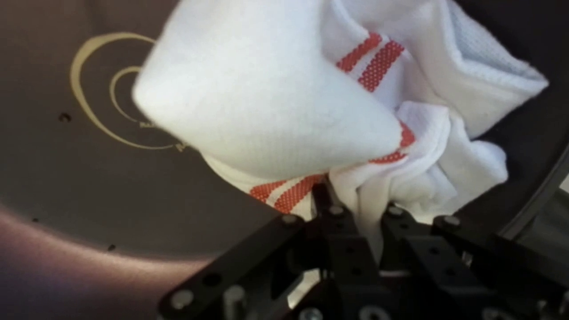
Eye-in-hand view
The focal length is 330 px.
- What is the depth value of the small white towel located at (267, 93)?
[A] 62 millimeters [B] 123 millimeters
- [B] 123 millimeters
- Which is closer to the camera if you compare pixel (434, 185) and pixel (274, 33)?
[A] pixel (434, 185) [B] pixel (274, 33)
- [B] pixel (274, 33)
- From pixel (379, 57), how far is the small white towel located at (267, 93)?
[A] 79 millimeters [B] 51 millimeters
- [B] 51 millimeters
